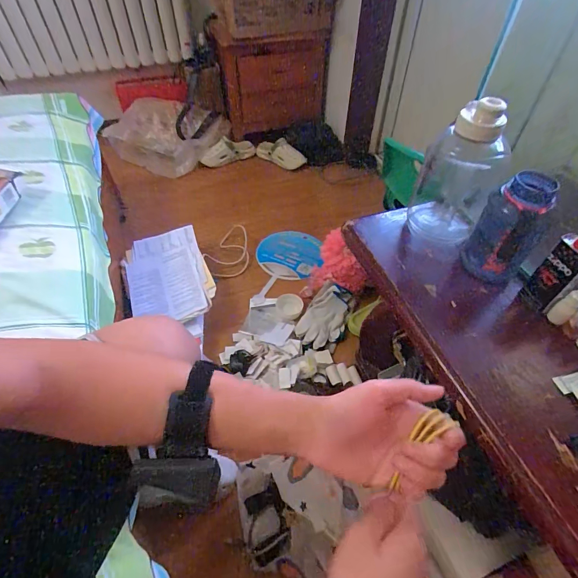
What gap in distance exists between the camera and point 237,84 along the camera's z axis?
1.470 metres

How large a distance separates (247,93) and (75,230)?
1.076 metres

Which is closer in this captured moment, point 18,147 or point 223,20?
point 18,147

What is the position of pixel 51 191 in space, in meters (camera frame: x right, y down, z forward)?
(-0.584, -0.240, 0.871)

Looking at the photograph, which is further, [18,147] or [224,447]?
[18,147]

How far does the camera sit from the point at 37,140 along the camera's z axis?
0.978 m

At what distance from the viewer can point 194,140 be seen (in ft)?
5.382

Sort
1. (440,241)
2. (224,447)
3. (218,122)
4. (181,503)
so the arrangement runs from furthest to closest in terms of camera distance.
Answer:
(218,122), (181,503), (440,241), (224,447)

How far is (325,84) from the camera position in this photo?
147.1 cm

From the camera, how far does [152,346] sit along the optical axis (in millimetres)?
359

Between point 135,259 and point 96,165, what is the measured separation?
11.85 inches

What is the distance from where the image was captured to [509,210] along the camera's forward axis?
0.526 m

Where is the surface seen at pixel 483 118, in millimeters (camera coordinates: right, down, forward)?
(282, -246, 511)

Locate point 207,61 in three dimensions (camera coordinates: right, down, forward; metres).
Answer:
(-0.336, -0.934, 1.450)

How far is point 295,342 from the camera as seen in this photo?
105.9 centimetres

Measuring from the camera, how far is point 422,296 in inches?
27.11

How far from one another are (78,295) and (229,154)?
1227 millimetres

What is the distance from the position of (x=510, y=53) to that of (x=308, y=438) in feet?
3.658

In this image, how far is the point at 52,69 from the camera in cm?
148.0

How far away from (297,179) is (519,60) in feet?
3.090

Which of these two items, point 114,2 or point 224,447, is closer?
point 224,447

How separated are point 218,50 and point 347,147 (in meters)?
0.776

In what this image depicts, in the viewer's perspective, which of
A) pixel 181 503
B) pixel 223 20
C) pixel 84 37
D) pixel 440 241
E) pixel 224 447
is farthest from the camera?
pixel 84 37
